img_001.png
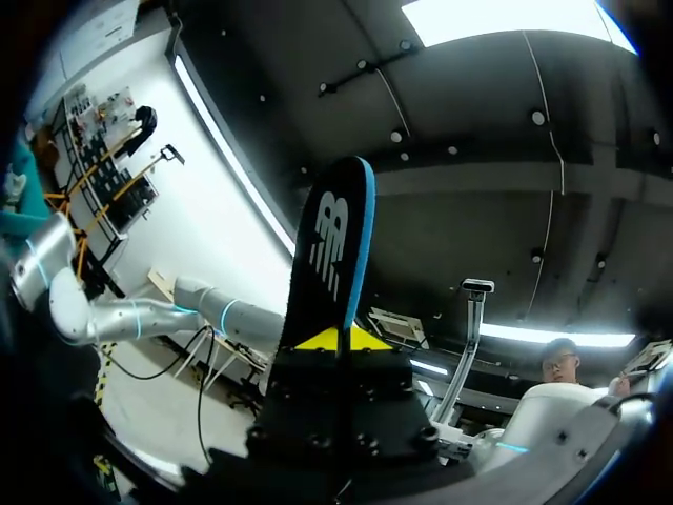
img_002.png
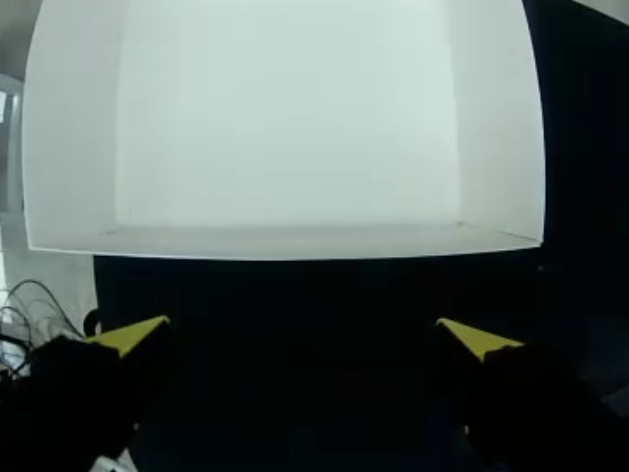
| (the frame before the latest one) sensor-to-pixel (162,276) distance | 7 feet. |
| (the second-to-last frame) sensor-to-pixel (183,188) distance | 8 feet. |
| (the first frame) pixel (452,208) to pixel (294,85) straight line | 8 feet. |
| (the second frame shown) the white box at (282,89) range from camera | 1 foot. |
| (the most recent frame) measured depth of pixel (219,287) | 1 foot. |
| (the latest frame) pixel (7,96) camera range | 3 feet. |
